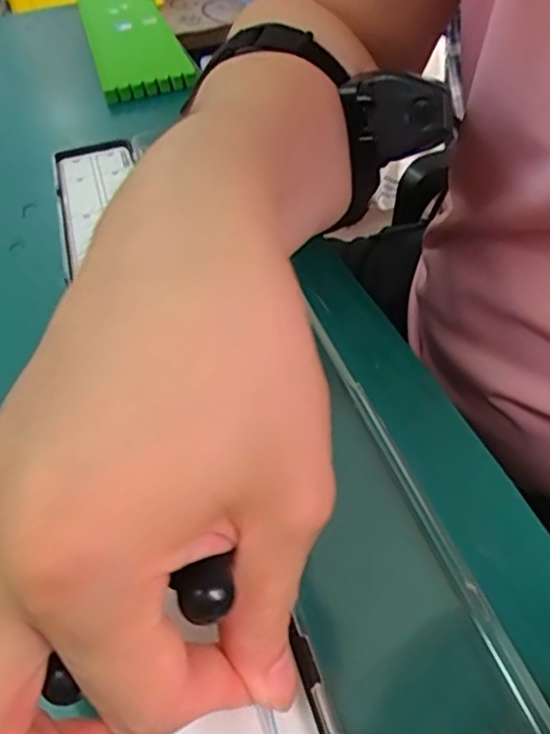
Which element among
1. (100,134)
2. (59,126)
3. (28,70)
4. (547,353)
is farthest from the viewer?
(100,134)

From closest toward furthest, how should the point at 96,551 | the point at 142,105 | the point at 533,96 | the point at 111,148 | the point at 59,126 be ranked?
the point at 96,551
the point at 533,96
the point at 111,148
the point at 142,105
the point at 59,126

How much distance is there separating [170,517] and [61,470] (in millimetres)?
23

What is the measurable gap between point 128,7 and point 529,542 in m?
0.69

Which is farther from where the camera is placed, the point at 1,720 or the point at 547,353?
the point at 547,353

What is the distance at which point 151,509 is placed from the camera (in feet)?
0.40

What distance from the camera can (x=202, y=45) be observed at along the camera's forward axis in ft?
2.95

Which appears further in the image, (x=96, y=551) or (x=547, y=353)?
(x=547, y=353)

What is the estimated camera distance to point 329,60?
273 millimetres

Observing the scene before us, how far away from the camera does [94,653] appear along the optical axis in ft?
0.41

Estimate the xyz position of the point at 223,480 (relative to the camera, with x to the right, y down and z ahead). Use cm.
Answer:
(-1.1, 2.4, 13.3)

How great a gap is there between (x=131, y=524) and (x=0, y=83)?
31.60 inches

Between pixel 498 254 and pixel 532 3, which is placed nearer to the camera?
pixel 532 3

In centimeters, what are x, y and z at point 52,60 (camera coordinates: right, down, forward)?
(-31.7, -43.7, 88.1)

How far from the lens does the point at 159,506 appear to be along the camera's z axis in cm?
12.4

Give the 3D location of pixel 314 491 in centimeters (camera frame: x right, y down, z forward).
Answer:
(0.9, 2.9, 14.8)

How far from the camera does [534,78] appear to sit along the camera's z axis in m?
0.25

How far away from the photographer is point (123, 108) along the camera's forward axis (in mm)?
519

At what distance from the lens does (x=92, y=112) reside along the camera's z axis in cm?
99.7

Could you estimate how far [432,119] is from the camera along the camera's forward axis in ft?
0.79

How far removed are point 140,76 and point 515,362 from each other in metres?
0.40

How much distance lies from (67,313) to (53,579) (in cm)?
7.1

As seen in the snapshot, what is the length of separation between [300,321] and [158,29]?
583 mm
